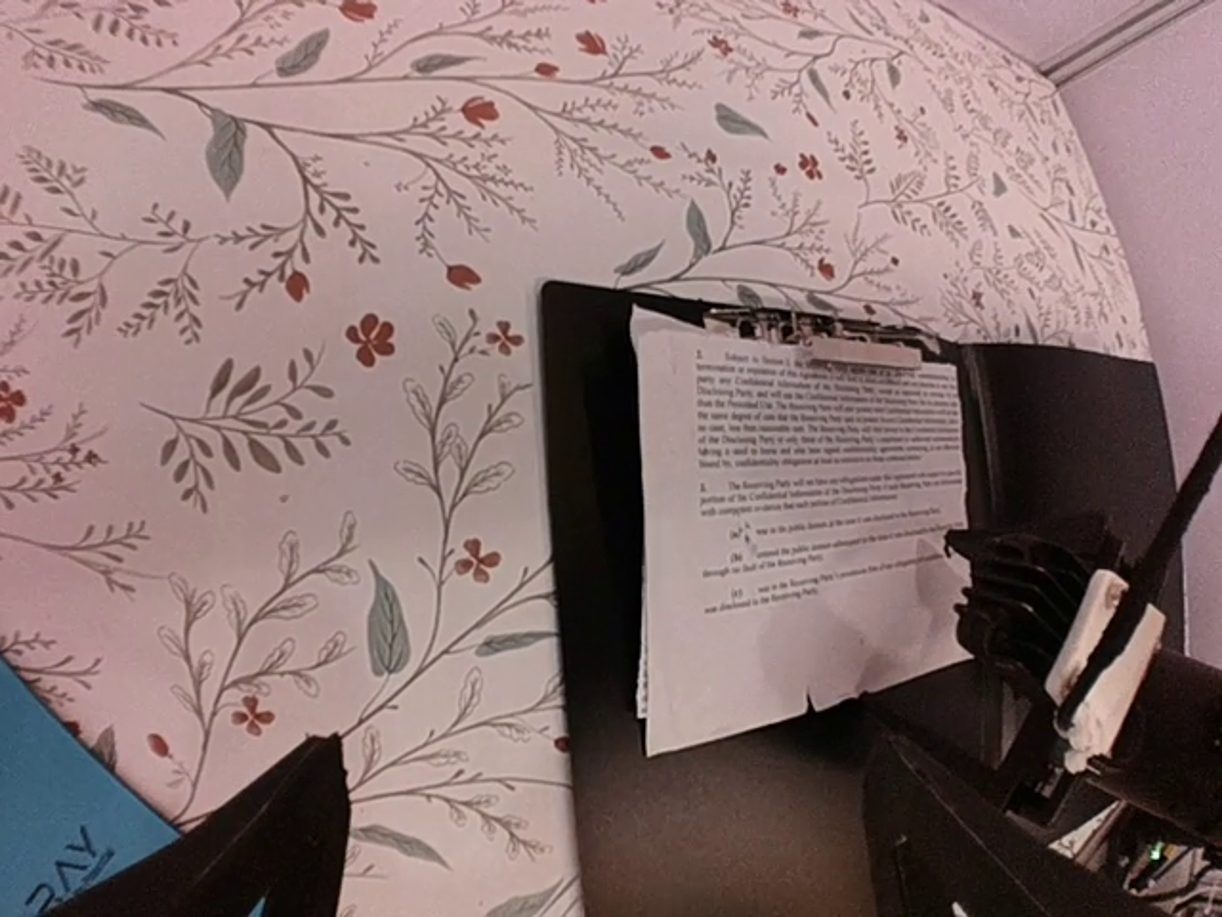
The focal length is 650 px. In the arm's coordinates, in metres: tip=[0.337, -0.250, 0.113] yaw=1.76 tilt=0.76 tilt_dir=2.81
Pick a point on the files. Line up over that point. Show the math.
Files: pixel (802, 518)
Going straight down, the gripper lands at: (457, 676)
Gap right in the picture ≈ 0.134 m
Gap up in the picture ≈ 0.054 m
Picture right, in the arm's axes = (cos(yaw), sin(yaw)) = (cos(1.76), sin(1.76)) = (-0.188, 0.982)
Picture up, in the arm's axes = (-sin(yaw), cos(yaw)) = (-0.982, -0.188)
Move = gap right × picture right + gap up × picture up = 0.134 × (-0.188, 0.982) + 0.054 × (-0.982, -0.188) = (-0.078, 0.121) m
New position = tip + move = (0.337, -0.250) + (-0.078, 0.121) = (0.259, -0.129) m
Length of the move = √((-0.078)² + 0.121²) = 0.144 m
Lined up to begin with (within 0.02 m)? 0.144 ≥ 0.02, so no
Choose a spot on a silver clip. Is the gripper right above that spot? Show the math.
Silver clip: pixel (821, 342)
Going straight down, the gripper lands at: (457, 676)
Gap right in the picture ≈ 0.148 m
Gap up in the picture ≈ 0.128 m
Picture right, in the arm's axes = (cos(yaw), sin(yaw)) = (cos(1.76), sin(1.76)) = (-0.188, 0.982)
Picture up, in the arm's axes = (-sin(yaw), cos(yaw)) = (-0.982, -0.188)
Move = gap right × picture right + gap up × picture up = 0.148 × (-0.188, 0.982) + 0.128 × (-0.982, -0.188) = (-0.154, 0.121) m
New position = tip + move = (0.337, -0.250) + (-0.154, 0.121) = (0.183, -0.129) m
Length of the move = √((-0.154)² + 0.121²) = 0.196 m
Lined up (within 0.02 m)? 0.196 ≥ 0.02, so no
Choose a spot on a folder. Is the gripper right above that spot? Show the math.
Folder: pixel (764, 824)
Going straight down, the gripper lands at: (457, 676)
Gap right in the picture ≈ 0.121 m
Gap up in the picture ≈ -0.071 m
Picture right, in the arm's axes = (cos(yaw), sin(yaw)) = (cos(1.76), sin(1.76)) = (-0.188, 0.982)
Picture up, in the arm's axes = (-sin(yaw), cos(yaw)) = (-0.982, -0.188)
Move = gap right × picture right + gap up × picture up = 0.121 × (-0.188, 0.982) + (-0.071) × (-0.982, -0.188) = (0.047, 0.132) m
New position = tip + move = (0.337, -0.250) + (0.047, 0.132) = (0.384, -0.118) m
Length of the move = √(0.047² + 0.132²) = 0.140 m
Lined up (within 0.02 m)? 0.140 ≥ 0.02, so no
